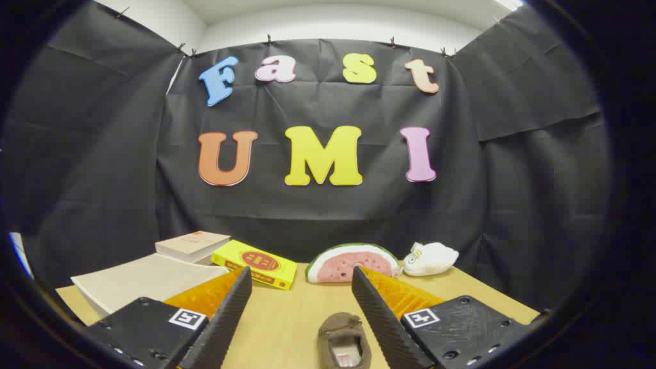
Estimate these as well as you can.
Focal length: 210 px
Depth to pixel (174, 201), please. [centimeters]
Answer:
Roughly 88.2 cm.
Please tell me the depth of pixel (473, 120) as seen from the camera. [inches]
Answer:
Roughly 37.0 in.
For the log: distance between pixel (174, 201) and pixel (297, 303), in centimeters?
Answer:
Roughly 89.6 cm.
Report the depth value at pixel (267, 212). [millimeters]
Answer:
Roughly 904 mm.
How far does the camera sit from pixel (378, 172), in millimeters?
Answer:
Roughly 934 mm.
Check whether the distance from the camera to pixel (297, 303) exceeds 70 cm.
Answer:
No.
